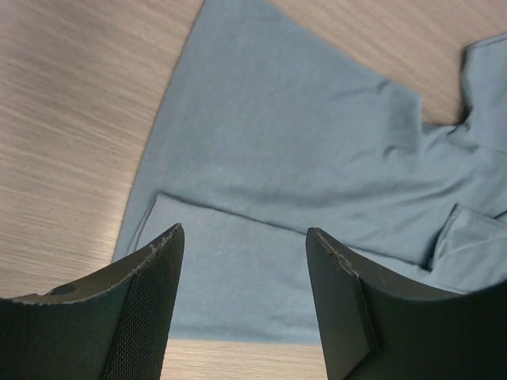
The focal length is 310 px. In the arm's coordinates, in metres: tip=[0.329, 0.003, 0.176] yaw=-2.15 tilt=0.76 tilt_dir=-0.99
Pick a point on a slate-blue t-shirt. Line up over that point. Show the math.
Slate-blue t-shirt: at (317, 158)
Spot straight below the gripper: (188, 180)
Offset right in the image ≈ 0.140 m
Offset up in the image ≈ 0.018 m
Image right, in the arm's axes = (cos(yaw), sin(yaw)) = (cos(-2.15), sin(-2.15)) = (-0.547, -0.837)
Image up, in the arm's axes = (-sin(yaw), cos(yaw)) = (0.837, -0.547)
Move = offset right · image right + offset up · image up = 0.140 · (-0.547, -0.837) + 0.018 · (0.837, -0.547) = (-0.062, -0.127) m
New position = tip + move = (0.329, 0.003) + (-0.062, -0.127) = (0.267, -0.124) m
Length of the move = √((-0.062)² + (-0.127)²) = 0.141 m
Lined up already (within 0.02 m)? 0.141 ≥ 0.02, so no
